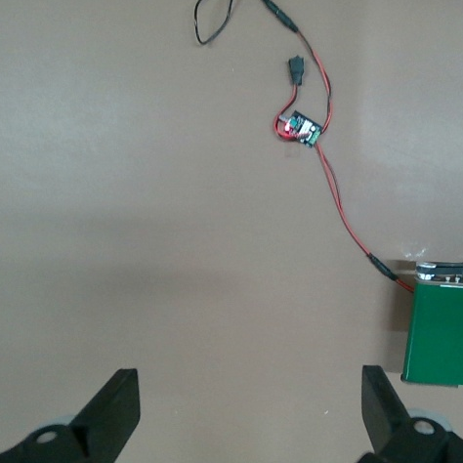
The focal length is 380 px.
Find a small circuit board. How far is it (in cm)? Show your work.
Position in the image: (300, 126)
Edges: (288, 120), (317, 138)
Size in the image = √((317 - 288)² + (138 - 120)²) = 34 px
Real size ≈ 5.0 cm
Distance = focal length · real size / size in the image = 380 · 5.0 / 34 = 55.9 cm
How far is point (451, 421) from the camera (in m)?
0.638
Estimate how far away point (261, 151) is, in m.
0.567
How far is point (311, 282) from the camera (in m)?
0.599
